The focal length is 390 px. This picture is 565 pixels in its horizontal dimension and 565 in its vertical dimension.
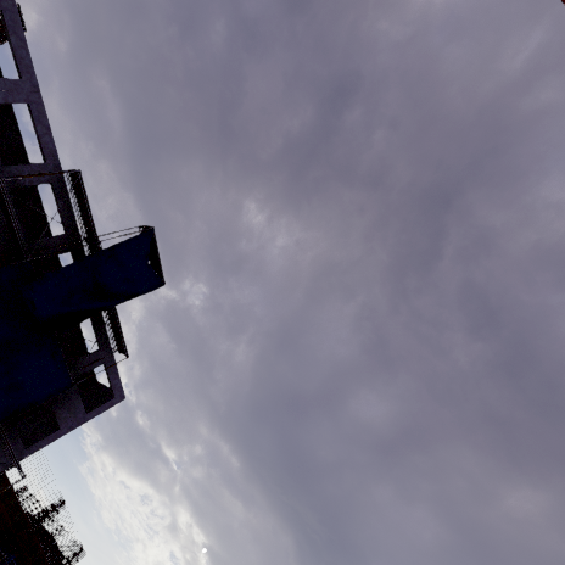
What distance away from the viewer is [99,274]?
76.2ft

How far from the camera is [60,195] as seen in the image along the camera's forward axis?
75.0 feet

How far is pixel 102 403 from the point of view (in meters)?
26.8

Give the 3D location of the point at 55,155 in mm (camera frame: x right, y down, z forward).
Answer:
(-12864, -7076, 22437)

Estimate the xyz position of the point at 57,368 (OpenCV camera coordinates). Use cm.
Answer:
(-1318, 511, 2212)

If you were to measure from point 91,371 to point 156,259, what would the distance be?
11.0 m

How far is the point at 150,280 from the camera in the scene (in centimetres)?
2638

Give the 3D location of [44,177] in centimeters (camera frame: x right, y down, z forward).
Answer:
(-1335, -578, 2208)

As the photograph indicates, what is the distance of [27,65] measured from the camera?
2088 cm

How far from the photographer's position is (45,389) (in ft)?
71.1

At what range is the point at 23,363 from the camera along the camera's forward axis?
20606 millimetres

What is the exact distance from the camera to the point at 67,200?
2323cm

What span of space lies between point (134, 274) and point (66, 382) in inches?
306

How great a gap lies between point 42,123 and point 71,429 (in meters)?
18.8

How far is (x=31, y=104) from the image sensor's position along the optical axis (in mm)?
21202
